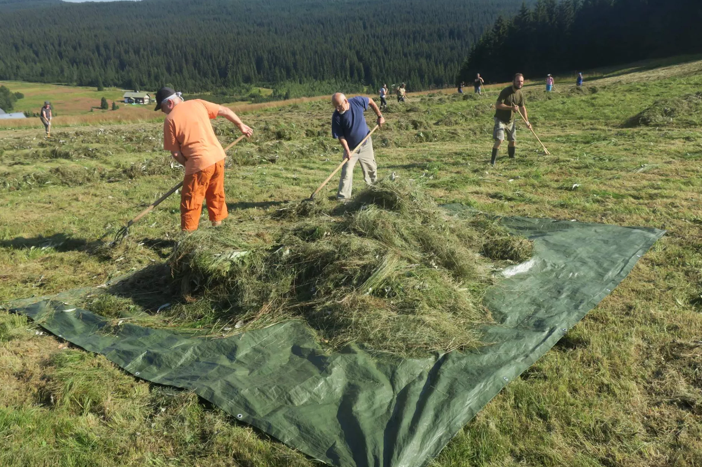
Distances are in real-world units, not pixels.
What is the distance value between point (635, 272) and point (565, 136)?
30.7 ft

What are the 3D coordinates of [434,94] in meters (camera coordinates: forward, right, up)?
(33.32, 5.89, 9.88)

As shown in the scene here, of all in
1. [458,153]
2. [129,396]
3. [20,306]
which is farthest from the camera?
[458,153]

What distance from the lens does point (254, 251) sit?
4251 mm

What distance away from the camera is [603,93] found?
20417 millimetres

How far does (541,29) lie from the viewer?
57466 millimetres

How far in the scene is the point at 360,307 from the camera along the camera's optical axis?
360 centimetres

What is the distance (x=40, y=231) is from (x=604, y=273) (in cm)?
712

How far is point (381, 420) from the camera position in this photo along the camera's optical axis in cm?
269

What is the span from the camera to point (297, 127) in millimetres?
16345

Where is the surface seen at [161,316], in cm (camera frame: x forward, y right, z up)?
(397, -160, -70)

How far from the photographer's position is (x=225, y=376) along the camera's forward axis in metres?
3.11

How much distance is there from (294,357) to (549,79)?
2831cm

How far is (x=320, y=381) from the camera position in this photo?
3004 millimetres

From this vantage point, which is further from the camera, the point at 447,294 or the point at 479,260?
the point at 479,260

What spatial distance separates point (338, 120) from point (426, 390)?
496 cm

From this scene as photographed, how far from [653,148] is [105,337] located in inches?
426

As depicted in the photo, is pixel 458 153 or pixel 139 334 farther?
pixel 458 153

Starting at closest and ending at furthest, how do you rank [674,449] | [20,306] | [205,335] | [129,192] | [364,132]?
[674,449] < [205,335] < [20,306] < [364,132] < [129,192]

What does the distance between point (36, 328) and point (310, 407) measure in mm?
2705

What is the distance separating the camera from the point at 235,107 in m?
34.7

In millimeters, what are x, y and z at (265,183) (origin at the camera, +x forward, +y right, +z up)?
(9165, -1661, 980)

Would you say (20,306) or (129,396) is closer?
(129,396)
